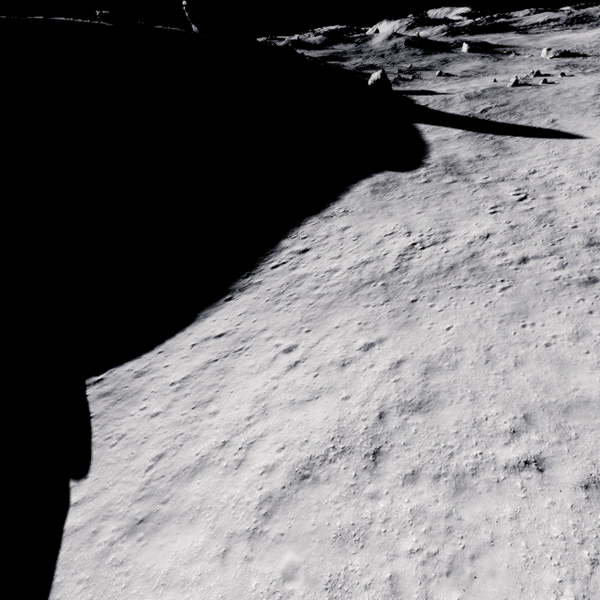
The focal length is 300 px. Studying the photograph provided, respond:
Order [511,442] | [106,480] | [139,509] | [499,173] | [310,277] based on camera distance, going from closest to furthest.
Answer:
1. [511,442]
2. [139,509]
3. [106,480]
4. [310,277]
5. [499,173]

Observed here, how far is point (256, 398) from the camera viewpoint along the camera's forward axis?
1171 centimetres

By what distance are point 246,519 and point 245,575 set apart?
3.95ft

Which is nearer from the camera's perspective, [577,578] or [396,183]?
[577,578]

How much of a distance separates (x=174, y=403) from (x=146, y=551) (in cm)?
495

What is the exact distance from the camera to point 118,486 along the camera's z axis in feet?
32.3

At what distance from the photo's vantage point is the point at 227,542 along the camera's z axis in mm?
7988

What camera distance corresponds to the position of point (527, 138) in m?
32.4

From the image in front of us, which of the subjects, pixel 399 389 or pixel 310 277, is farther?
pixel 310 277

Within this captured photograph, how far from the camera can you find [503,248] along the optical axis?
645 inches

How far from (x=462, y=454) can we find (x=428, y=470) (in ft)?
3.57

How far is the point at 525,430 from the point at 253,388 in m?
9.08

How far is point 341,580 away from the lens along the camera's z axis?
22.6 feet

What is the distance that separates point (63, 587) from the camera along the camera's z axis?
305 inches

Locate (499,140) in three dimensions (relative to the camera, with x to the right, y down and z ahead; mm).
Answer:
(22246, -17849, 33500)

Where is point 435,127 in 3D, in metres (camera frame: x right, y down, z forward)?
(18.16, -23.19, 40.22)

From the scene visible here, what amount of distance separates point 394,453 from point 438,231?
14826mm

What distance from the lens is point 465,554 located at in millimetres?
6809

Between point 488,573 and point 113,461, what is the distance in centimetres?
1140

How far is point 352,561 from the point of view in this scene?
713 centimetres

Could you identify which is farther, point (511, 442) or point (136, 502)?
point (136, 502)

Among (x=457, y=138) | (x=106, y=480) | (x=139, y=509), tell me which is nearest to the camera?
(x=139, y=509)

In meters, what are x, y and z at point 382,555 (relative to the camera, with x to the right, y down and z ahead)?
(1.97, 6.06, 7.11)
